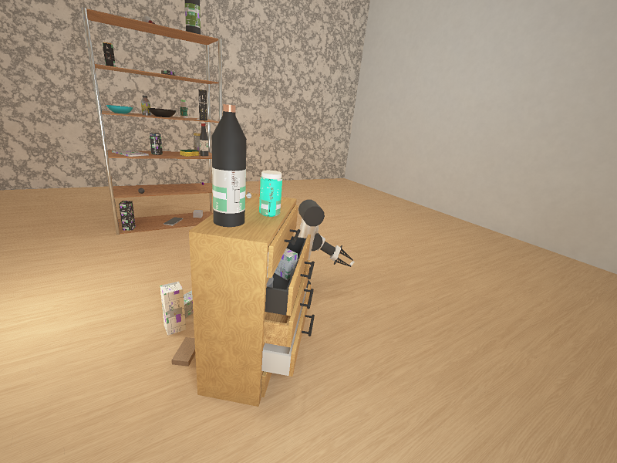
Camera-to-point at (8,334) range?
112.1cm
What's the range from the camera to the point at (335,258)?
159.2cm
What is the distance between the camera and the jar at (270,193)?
88.9cm
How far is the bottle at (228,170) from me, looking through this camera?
75.3cm
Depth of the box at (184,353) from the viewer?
109.4cm
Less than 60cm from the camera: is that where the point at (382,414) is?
no
